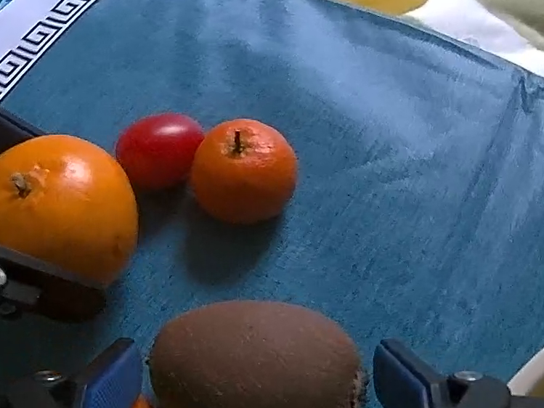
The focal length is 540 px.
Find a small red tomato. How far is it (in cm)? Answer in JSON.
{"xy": [155, 149], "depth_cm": 20.4}
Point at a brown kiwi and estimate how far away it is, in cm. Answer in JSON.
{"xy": [256, 379], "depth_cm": 14.2}
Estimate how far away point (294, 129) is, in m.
0.225
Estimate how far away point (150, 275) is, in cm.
20.3
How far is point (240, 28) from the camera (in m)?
0.257
